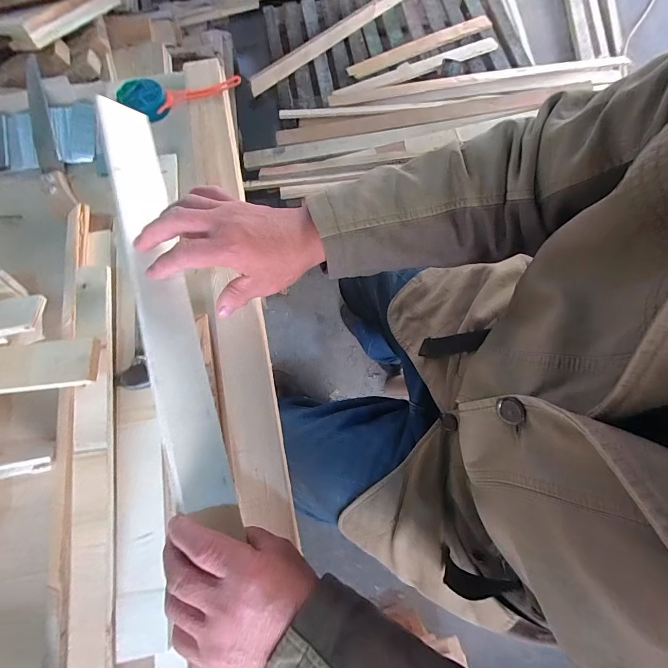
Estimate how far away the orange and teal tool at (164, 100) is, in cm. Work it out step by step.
Opposite edges: (117, 89), (240, 85)
Physical size across the view ≈ 20.3 cm
Apparent size = √((240 - 117)² + (89 - 85)²) = 123 px
Focal length ≈ 340 px
Distance from the camera = focal length × physical size / apparent size = 340 × 20.3 / 123 = 56.1 cm
